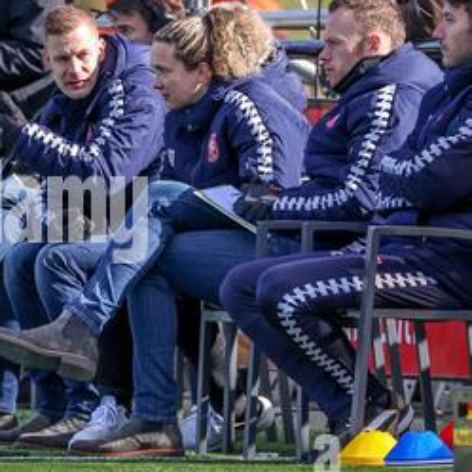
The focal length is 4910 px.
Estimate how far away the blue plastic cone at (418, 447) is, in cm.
1471.9
